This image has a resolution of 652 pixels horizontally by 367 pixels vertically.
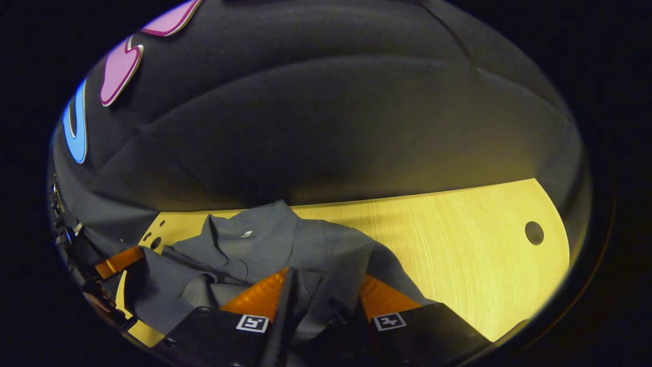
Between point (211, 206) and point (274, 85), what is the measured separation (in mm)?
330

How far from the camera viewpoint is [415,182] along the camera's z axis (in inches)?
9.52

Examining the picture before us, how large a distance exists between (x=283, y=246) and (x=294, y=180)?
0.359ft

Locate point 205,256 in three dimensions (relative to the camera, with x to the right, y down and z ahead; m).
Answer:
(-0.217, 0.148, 0.251)

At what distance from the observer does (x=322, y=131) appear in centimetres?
16.3

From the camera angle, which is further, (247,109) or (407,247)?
(407,247)

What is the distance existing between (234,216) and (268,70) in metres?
0.310

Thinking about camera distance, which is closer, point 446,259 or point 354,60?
point 354,60

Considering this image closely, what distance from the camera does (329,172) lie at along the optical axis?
0.224 m

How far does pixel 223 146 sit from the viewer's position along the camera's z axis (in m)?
0.172

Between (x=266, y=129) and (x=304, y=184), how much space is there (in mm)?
111

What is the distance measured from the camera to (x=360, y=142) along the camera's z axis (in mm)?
177

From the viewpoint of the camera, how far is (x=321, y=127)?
15.9 cm

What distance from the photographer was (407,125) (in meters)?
0.153

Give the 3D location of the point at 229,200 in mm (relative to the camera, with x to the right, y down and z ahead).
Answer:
(-177, 35, 300)

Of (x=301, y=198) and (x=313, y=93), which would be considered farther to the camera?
(x=301, y=198)

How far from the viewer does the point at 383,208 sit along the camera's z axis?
277 millimetres

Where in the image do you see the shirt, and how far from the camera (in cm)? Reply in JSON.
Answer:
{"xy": [290, 250], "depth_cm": 23.7}
